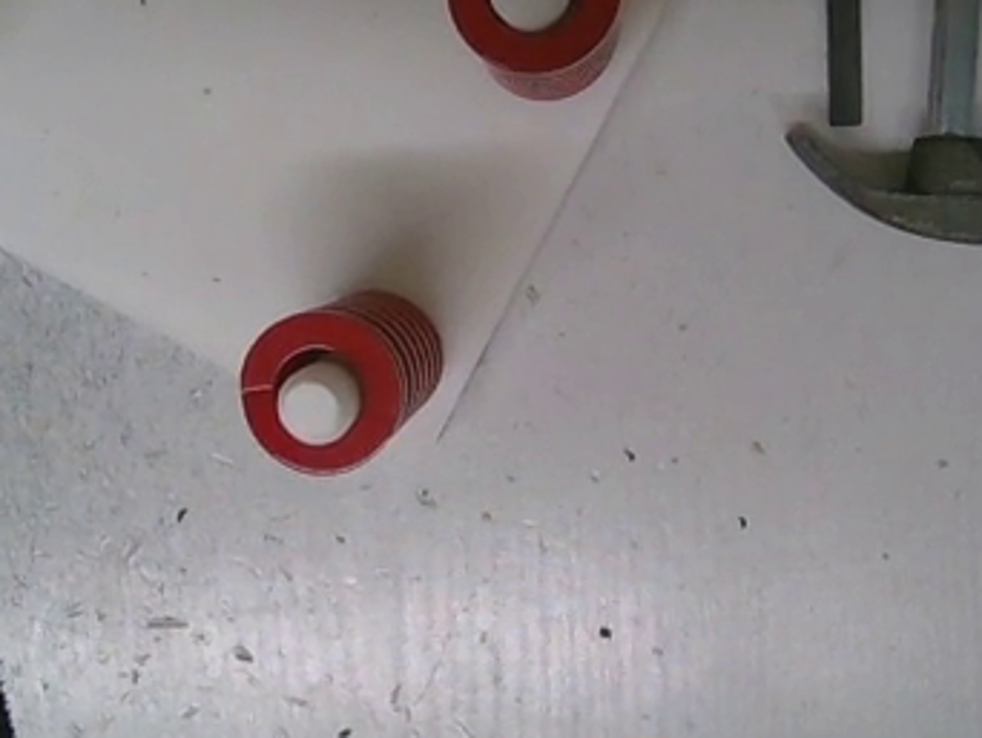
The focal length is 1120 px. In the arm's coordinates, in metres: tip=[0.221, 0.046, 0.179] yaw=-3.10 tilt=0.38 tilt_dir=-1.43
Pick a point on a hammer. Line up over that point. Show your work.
Hammer: pixel (957, 193)
Where the gripper would land: (551, 393)
Error right in the picture ≈ 0.087 m
Error up in the picture ≈ 0.045 m
Picture right, in the arm's axes = (cos(yaw), sin(yaw)) = (cos(-3.10), sin(-3.10)) = (-0.999, -0.042)
Picture up, in the arm's axes = (-sin(yaw), cos(yaw)) = (0.042, -0.999)
Move = error right × picture right + error up × picture up = 0.087 × (-0.999, -0.042) + 0.045 × (0.042, -0.999) = (-0.085, -0.049) m
New position = tip + move = (0.221, 0.046) + (-0.085, -0.049) = (0.136, -0.003) m
Length of the move = √((-0.085)² + (-0.049)²) = 0.098 m
Lined up before moving (within 0.02 m)? 0.098 ≥ 0.02, so no
